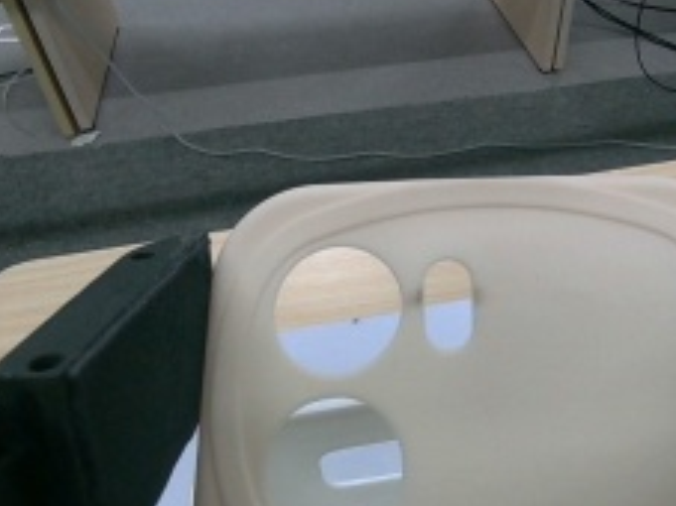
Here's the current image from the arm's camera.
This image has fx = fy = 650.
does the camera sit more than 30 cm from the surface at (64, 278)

Yes

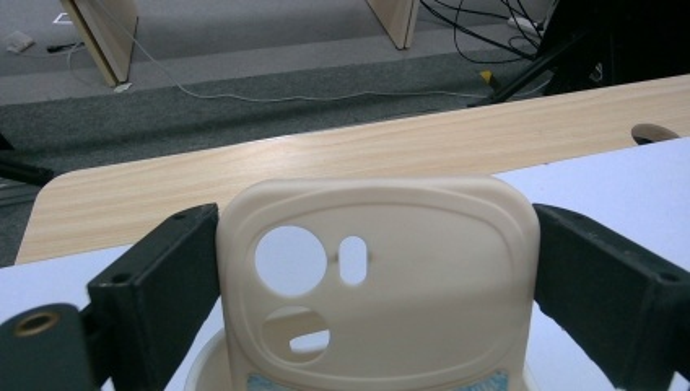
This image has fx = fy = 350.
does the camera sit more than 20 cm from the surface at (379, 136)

Yes

